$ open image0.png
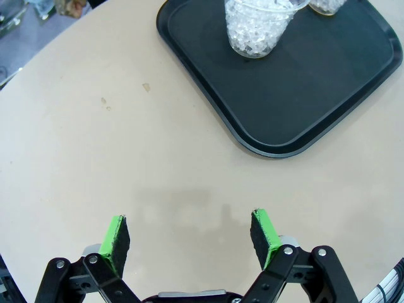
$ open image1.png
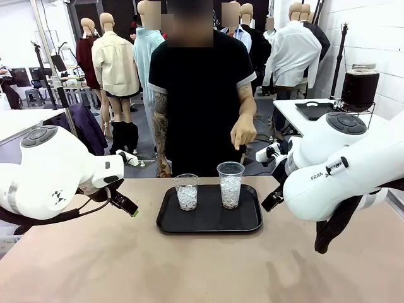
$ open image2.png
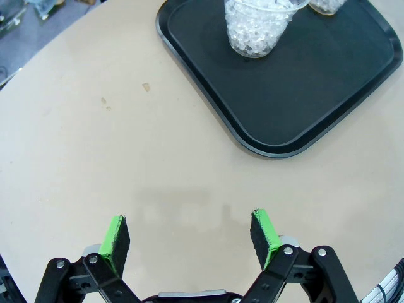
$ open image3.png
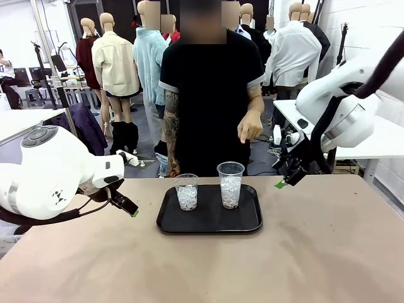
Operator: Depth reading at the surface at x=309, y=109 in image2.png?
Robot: Estimated at 9.6 inches.
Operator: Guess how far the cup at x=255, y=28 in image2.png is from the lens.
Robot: Its depth is about 7.7 inches.
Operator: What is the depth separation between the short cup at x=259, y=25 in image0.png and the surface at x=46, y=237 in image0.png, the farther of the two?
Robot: About 2.5 inches further away.
